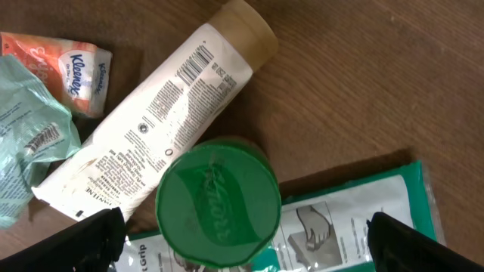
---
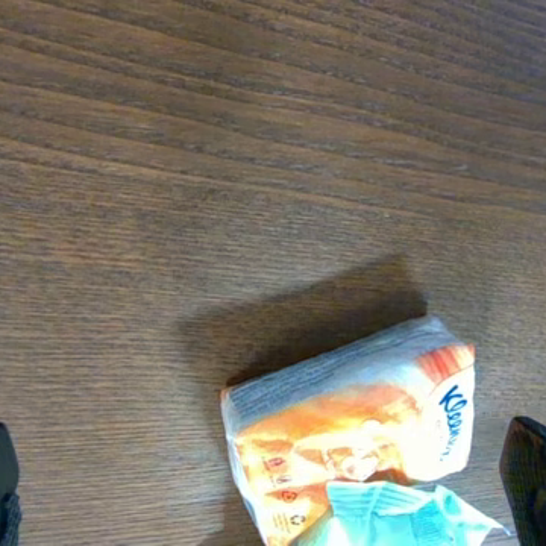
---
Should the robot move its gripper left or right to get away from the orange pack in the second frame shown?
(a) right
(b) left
(b) left
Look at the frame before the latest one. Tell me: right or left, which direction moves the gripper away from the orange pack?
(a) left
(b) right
(b) right
